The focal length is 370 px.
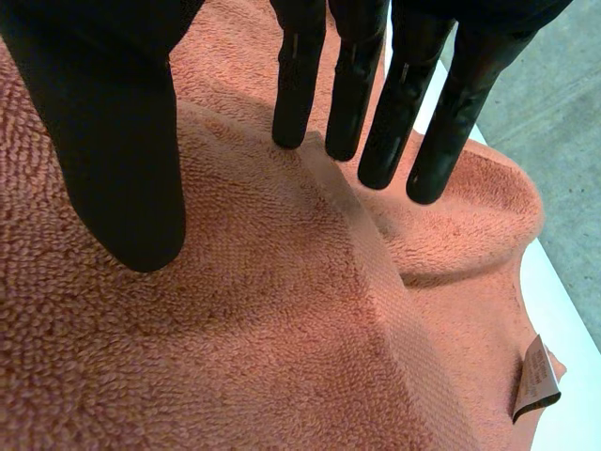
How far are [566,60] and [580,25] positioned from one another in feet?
0.136

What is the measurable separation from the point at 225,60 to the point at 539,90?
0.473 m

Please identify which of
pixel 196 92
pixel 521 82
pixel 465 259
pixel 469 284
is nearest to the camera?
pixel 196 92

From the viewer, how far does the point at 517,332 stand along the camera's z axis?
23.8 centimetres

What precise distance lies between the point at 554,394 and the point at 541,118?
40.8cm

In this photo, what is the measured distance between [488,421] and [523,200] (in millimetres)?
121

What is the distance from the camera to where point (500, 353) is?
8.57 inches

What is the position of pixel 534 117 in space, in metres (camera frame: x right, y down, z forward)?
(0.310, -0.137, 0.479)

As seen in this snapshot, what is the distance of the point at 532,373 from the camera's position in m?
0.208

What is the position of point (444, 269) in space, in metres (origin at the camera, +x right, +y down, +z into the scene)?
(0.074, 0.023, 0.184)

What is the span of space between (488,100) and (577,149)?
0.138 m

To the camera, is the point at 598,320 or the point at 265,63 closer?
the point at 265,63

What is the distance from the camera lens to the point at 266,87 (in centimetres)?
18.3

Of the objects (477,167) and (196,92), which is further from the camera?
(477,167)

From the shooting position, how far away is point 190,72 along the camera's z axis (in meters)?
0.157

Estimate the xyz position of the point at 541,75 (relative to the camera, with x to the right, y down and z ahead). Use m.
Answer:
(0.319, -0.192, 0.478)

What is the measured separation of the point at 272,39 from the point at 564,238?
428 mm

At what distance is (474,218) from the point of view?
0.201 m

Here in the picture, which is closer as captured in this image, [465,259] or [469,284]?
[465,259]

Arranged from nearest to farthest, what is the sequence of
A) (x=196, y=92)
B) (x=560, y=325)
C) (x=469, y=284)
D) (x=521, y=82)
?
(x=196, y=92) < (x=469, y=284) < (x=560, y=325) < (x=521, y=82)

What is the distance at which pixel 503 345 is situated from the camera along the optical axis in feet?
0.733

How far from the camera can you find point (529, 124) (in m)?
0.484

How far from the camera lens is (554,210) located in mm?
452
